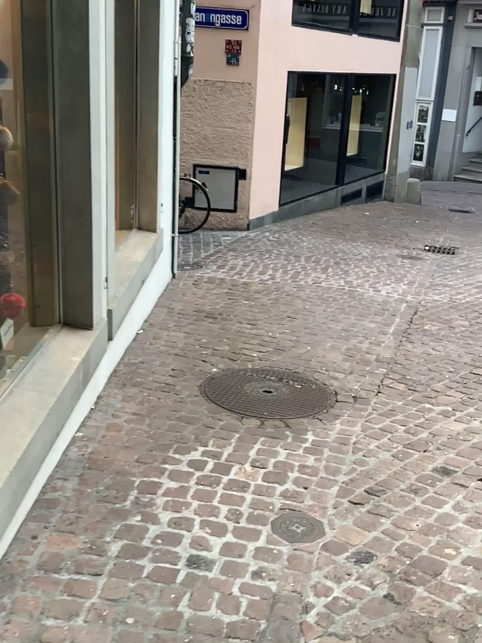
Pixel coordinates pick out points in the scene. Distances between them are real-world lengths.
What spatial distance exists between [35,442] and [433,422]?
1.93 m

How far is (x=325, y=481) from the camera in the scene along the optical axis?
3.03 m

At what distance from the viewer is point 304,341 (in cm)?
480

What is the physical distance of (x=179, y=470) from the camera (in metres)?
3.04

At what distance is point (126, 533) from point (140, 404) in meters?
1.15

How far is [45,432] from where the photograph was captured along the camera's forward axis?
2754 mm

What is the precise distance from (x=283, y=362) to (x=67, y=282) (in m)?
1.47

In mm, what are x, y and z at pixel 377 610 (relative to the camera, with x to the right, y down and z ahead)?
(410, 864, 2236)

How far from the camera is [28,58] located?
10.4 feet

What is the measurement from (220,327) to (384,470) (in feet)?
6.72

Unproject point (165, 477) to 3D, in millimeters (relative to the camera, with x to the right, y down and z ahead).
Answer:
(-301, 619, 2980)

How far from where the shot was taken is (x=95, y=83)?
329cm

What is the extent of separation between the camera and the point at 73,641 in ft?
6.79

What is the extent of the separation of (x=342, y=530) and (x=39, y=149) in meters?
2.05

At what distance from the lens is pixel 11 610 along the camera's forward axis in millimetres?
2185

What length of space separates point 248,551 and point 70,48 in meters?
2.15

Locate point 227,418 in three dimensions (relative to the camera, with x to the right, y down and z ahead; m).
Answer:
(-0.06, 0.47, 3.60)

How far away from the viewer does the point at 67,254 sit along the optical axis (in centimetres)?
344
